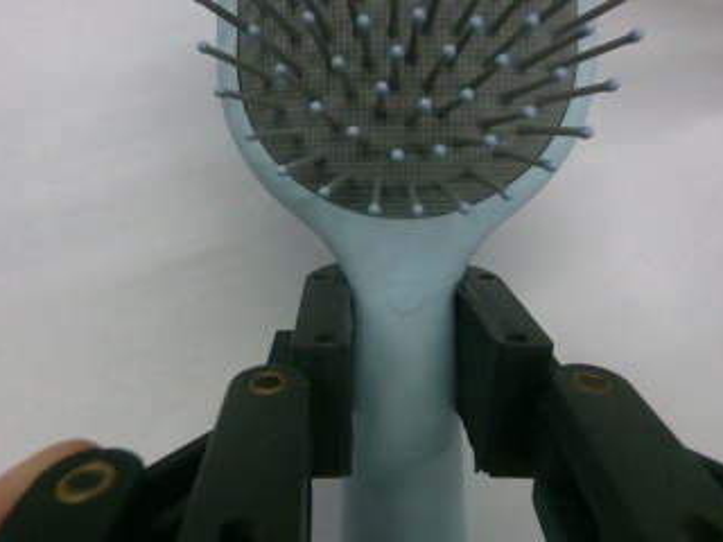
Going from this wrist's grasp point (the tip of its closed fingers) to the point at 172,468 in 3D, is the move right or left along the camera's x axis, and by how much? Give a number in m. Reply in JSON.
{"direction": "left", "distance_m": 0.034}

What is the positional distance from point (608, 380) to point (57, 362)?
135 millimetres

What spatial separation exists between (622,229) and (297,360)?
12.6cm

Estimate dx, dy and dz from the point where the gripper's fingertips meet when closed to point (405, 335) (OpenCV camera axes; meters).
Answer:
(-0.001, 0.004, -0.024)

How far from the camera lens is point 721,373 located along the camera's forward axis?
0.147 m

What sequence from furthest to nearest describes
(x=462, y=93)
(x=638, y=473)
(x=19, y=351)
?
1. (x=19, y=351)
2. (x=462, y=93)
3. (x=638, y=473)

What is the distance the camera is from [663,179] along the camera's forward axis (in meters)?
0.160

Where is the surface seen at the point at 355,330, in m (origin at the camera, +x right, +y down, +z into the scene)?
(-0.001, 0.011, 0.093)

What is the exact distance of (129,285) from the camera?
0.139m

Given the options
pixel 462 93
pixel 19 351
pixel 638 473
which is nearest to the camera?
pixel 638 473

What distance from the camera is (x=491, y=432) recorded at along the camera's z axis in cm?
7.8

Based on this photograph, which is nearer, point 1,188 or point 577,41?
point 577,41

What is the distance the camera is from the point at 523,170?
0.277ft

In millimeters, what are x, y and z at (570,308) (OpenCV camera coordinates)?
(63, 11, 148)

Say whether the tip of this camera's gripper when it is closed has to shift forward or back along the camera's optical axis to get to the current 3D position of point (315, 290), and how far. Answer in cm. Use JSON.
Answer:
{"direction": "back", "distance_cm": 2.0}

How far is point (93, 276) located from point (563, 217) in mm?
142

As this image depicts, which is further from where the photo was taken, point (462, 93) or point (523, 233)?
point (523, 233)

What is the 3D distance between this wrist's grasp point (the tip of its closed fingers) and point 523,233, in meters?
0.060

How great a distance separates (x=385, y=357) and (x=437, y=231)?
25 mm

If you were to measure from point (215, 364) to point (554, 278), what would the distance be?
103mm

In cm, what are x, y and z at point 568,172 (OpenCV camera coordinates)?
(6.7, -3.2, 15.8)

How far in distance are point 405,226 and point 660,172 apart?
0.119 meters

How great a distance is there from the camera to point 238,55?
83 mm

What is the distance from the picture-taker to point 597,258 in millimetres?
152

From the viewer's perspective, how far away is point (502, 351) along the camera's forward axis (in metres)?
0.074

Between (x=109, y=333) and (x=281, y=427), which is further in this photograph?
(x=109, y=333)

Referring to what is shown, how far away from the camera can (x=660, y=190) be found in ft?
0.522
